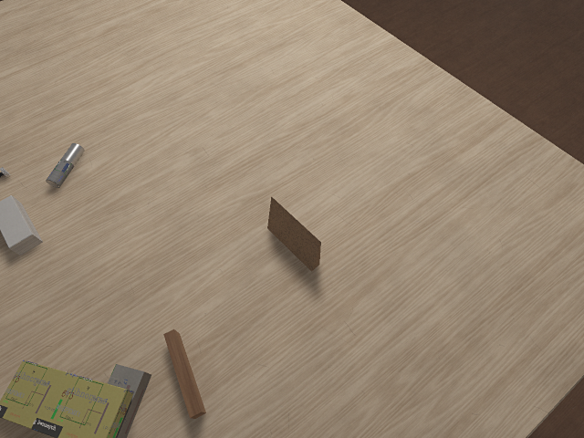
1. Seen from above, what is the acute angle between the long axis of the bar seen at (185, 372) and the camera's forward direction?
23°
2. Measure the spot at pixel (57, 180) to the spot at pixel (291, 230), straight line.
32.4cm
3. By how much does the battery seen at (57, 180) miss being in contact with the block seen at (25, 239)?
4.0cm
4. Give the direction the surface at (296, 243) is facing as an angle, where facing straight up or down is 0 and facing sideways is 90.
77°
